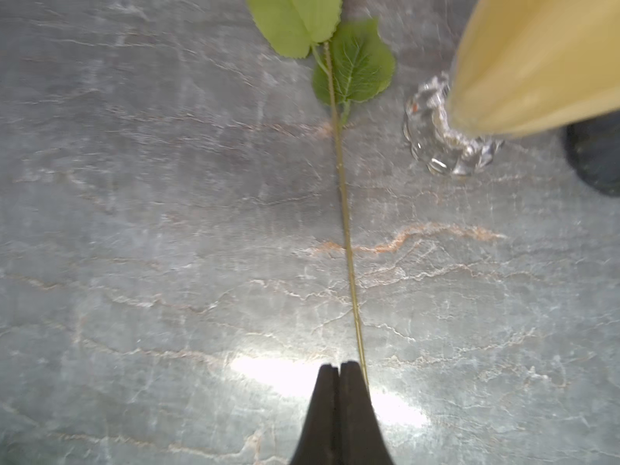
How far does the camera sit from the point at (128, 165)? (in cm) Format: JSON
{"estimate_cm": 24.0}
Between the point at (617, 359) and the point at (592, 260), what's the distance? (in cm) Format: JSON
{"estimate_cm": 8.6}
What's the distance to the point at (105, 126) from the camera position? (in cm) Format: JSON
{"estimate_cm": 24.2}
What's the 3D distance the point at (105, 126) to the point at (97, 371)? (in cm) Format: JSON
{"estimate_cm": 19.5}
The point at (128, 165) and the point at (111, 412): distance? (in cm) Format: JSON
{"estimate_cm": 19.4}
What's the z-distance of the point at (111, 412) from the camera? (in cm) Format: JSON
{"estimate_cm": 23.3}
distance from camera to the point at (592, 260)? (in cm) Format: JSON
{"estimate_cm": 21.9}
